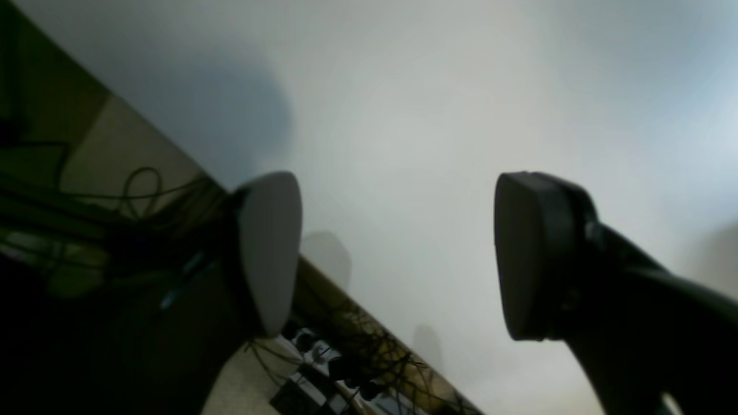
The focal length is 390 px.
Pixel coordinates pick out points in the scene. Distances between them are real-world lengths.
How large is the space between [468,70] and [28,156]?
3.970 feet

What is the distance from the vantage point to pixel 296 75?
24.1 centimetres

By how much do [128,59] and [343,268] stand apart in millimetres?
175

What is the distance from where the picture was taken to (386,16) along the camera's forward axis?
255mm

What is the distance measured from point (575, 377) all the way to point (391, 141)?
0.16 m

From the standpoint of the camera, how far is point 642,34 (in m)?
0.25

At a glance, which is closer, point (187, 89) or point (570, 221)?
point (570, 221)

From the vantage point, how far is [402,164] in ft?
0.74

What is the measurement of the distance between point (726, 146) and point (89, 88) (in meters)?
1.30

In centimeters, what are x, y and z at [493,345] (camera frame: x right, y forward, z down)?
(6.5, 19.8, 7.3)

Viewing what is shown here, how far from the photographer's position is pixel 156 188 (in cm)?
101.5

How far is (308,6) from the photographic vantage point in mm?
256

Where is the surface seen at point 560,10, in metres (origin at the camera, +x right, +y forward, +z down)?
(0.130, 0.259, -0.134)

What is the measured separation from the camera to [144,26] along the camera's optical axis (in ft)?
0.82

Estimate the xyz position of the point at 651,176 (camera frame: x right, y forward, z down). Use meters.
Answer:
(0.173, 0.224, -0.019)

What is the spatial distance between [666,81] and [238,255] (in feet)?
0.95

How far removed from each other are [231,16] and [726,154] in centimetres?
32.3

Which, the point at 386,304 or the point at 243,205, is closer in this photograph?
the point at 243,205

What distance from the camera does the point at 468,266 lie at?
209mm

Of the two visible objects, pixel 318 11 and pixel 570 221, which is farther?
pixel 318 11

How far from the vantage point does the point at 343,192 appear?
0.22m
